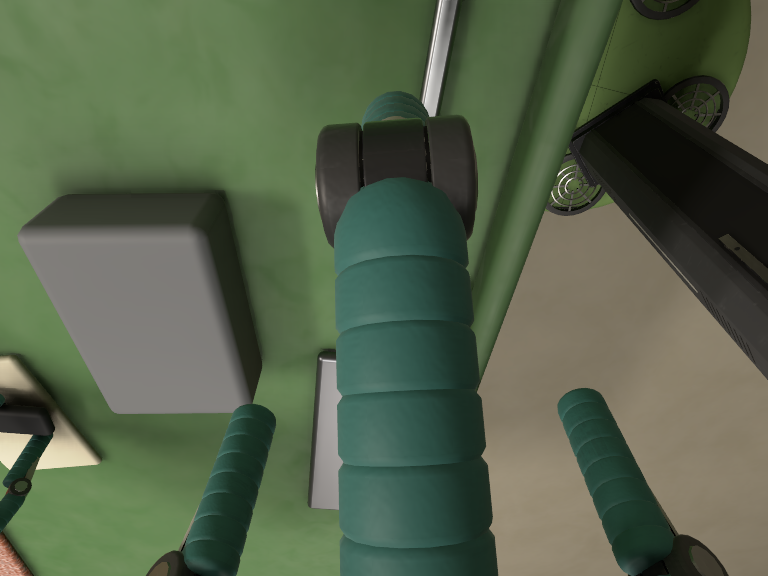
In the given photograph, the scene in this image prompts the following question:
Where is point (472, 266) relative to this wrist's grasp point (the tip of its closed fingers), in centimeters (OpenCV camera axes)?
(5.2, -2.8, 18.5)

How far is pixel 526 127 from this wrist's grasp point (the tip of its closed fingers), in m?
0.163

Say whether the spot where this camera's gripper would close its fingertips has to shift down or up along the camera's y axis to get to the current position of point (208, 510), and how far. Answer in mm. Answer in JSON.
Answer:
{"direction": "down", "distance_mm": 42}

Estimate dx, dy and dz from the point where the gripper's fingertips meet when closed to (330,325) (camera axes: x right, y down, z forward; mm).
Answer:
(-46, 14, 215)

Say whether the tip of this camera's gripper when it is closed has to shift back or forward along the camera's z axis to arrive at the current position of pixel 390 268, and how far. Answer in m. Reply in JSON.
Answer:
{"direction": "back", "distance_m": 0.090}

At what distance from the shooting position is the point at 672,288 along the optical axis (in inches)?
55.41

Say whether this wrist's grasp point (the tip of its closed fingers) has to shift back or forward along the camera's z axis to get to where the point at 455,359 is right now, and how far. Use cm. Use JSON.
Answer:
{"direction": "back", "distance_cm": 9.1}

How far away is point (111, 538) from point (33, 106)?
0.491 m

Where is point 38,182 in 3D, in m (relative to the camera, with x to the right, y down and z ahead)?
(-0.203, -0.062, 0.279)

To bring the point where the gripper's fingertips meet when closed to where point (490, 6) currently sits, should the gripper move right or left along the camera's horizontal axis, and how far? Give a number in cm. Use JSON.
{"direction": "right", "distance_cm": 4.4}

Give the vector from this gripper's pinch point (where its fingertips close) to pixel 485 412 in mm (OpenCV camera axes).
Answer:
(366, 444, 1615)

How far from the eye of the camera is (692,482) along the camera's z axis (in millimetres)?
2033

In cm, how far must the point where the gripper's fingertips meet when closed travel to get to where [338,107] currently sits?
16.7

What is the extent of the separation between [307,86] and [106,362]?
20.9cm

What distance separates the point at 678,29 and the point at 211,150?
0.854 metres

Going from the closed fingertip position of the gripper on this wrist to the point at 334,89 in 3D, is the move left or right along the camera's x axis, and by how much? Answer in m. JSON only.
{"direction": "left", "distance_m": 0.033}

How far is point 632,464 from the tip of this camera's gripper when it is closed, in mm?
65

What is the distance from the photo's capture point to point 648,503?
11.1 centimetres

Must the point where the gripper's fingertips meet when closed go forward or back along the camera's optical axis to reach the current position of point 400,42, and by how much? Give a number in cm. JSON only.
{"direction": "forward", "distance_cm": 10.4}

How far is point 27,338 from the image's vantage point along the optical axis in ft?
1.161
